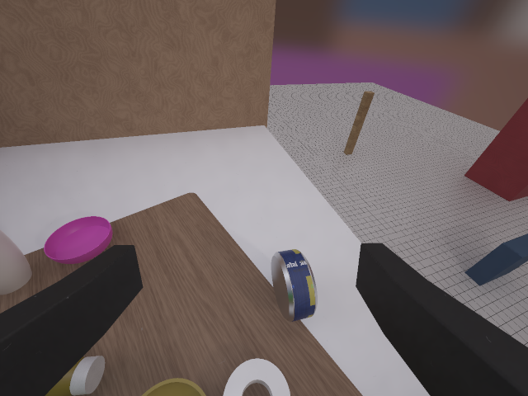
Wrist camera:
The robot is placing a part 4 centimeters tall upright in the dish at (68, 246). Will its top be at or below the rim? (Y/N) N
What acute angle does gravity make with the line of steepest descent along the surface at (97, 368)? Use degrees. 0
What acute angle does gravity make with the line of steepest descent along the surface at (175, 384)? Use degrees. 23
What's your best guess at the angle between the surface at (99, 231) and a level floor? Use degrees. 0
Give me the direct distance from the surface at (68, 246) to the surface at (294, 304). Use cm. 37
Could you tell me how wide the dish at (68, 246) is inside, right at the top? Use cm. 8
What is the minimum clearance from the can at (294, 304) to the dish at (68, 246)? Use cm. 26
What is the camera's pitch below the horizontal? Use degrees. 41
